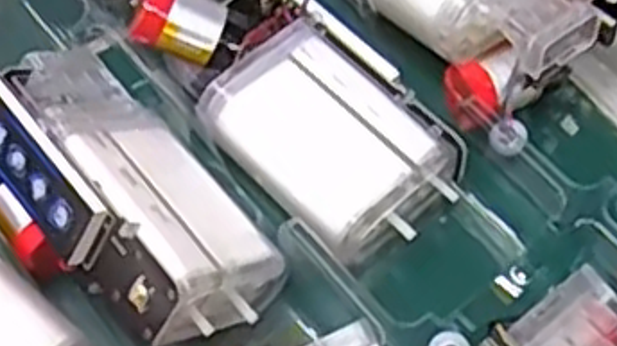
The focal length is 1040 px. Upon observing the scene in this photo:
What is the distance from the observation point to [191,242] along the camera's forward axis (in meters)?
0.229

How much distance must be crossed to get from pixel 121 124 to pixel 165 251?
0.141ft

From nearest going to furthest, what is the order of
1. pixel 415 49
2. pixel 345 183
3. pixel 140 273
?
1. pixel 140 273
2. pixel 345 183
3. pixel 415 49

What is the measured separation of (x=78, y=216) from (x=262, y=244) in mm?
42

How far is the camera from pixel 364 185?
0.246 metres

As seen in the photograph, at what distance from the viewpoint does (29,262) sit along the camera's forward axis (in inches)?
9.77

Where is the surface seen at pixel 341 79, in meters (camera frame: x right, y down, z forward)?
(0.008, -0.024, 0.265)

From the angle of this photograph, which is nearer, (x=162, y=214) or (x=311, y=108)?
(x=162, y=214)

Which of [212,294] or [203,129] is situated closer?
[212,294]

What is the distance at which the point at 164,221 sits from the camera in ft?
0.758

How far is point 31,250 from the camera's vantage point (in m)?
0.248

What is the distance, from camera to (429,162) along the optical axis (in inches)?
9.88

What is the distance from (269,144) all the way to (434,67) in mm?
53

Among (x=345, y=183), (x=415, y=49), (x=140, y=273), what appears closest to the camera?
(x=140, y=273)

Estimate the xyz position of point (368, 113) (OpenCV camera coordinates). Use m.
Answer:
(0.015, -0.015, 0.260)

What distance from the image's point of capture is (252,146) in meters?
0.260

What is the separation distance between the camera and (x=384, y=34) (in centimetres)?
28.1

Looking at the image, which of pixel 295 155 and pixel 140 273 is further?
pixel 295 155

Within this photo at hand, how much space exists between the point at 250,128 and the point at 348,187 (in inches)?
1.24

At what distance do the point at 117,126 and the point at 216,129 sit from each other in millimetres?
26

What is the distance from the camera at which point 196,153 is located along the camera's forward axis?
257 millimetres

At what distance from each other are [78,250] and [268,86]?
0.213 ft

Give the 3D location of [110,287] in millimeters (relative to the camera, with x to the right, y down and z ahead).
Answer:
(-44, 25, 229)
